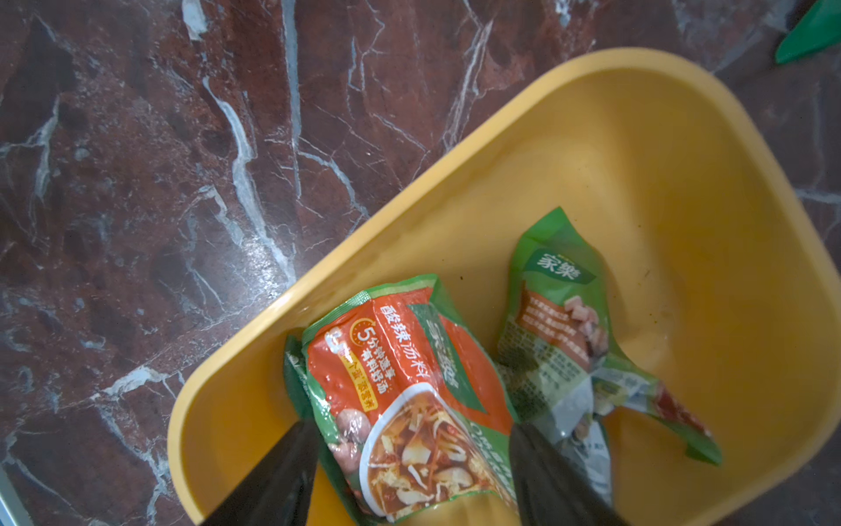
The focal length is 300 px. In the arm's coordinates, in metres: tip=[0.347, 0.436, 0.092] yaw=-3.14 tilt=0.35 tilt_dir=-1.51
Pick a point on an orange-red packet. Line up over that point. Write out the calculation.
Orange-red packet: at (409, 387)
Going straight down, the gripper lands at: (415, 362)
Gap right in the picture: about -0.003 m
Gap up in the picture: about -0.018 m
Picture right, in the arm's axes = (cos(yaw), sin(yaw)) = (cos(-3.14), sin(-3.14)) = (-1.000, -0.002)
Picture up, in the arm's axes = (-sin(yaw), cos(yaw)) = (0.002, -1.000)
Move = gap right * picture right + gap up * picture up = -0.003 * (-1.000, -0.002) + (-0.018) * (0.002, -1.000) = (0.003, 0.018) m
New position = tip + move = (0.347, 0.436) + (0.003, 0.018) = (0.350, 0.454) m
Length of the move = sqrt(0.003^2 + 0.018^2) = 0.018 m
Lined up before moving (within 0.02 m)? 0.018 < 0.02, so yes
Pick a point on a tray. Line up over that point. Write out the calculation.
Tray: at (637, 150)
Going straight down, the gripper lands at: (415, 362)
Gap right in the picture: about 0.091 m
Gap up in the picture: about 0.092 m
Picture right, in the arm's axes = (cos(yaw), sin(yaw)) = (cos(-3.14), sin(-3.14)) = (-1.000, -0.002)
Picture up, in the arm's axes = (-sin(yaw), cos(yaw)) = (0.002, -1.000)
Move = gap right * picture right + gap up * picture up = 0.091 * (-1.000, -0.002) + 0.092 * (0.002, -1.000) = (-0.091, -0.092) m
New position = tip + move = (0.347, 0.436) + (-0.091, -0.092) = (0.256, 0.344) m
Length of the move = sqrt((-0.091)^2 + (-0.092)^2) = 0.129 m
Lined up before moving (within 0.02 m)? 0.129 >= 0.02, so no
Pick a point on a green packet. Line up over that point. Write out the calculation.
Green packet: at (556, 318)
Going straight down, the gripper lands at: (415, 362)
Gap right in the picture: about 0.061 m
Gap up in the picture: about 0.025 m
Picture right, in the arm's axes = (cos(yaw), sin(yaw)) = (cos(-3.14), sin(-3.14)) = (-1.000, -0.002)
Picture up, in the arm's axes = (-sin(yaw), cos(yaw)) = (0.002, -1.000)
Move = gap right * picture right + gap up * picture up = 0.061 * (-1.000, -0.002) + 0.025 * (0.002, -1.000) = (-0.061, -0.025) m
New position = tip + move = (0.347, 0.436) + (-0.061, -0.025) = (0.286, 0.411) m
Length of the move = sqrt((-0.061)^2 + (-0.025)^2) = 0.066 m
Lined up before moving (within 0.02 m)? 0.066 >= 0.02, so no
